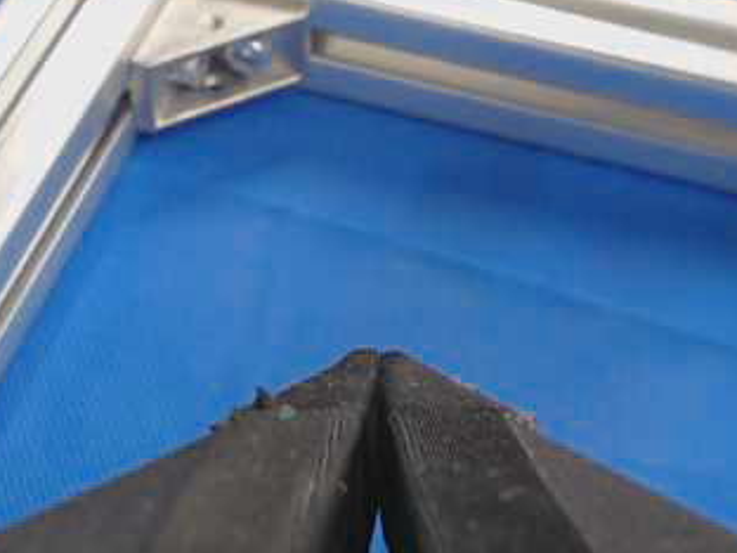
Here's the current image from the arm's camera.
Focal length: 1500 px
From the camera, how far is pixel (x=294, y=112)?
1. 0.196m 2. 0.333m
2. 0.333m
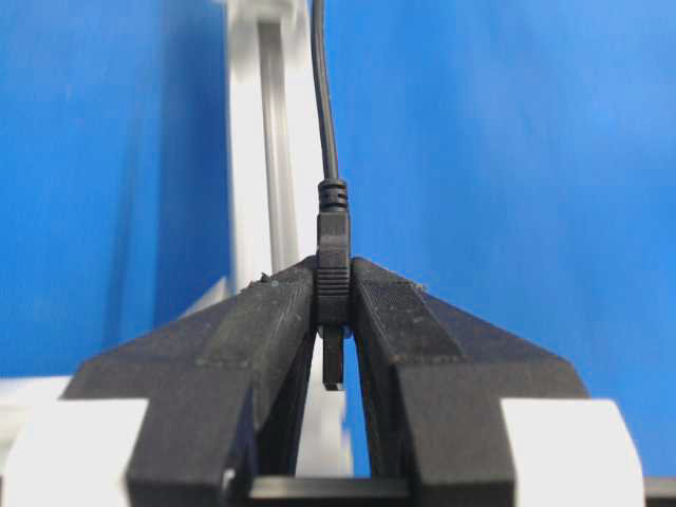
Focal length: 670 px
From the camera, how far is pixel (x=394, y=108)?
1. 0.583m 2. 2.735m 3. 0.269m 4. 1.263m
3. 0.269m
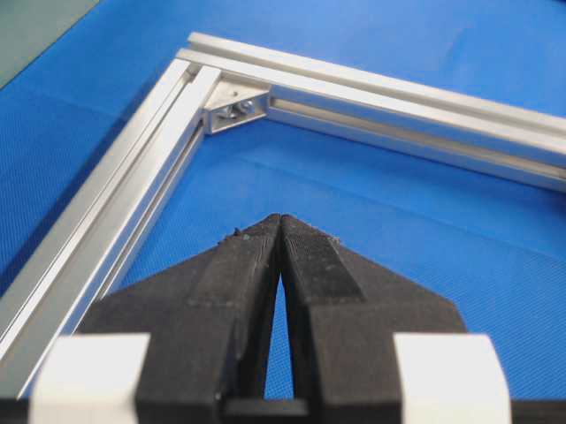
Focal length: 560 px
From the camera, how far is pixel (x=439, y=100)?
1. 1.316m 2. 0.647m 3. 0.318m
3. 0.318m
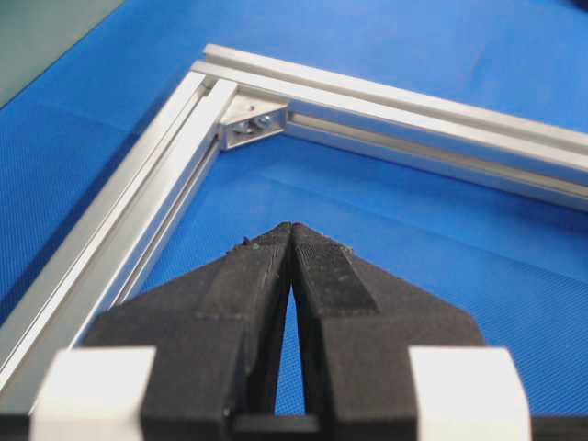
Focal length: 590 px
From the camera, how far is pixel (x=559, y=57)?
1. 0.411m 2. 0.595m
1. 0.411m
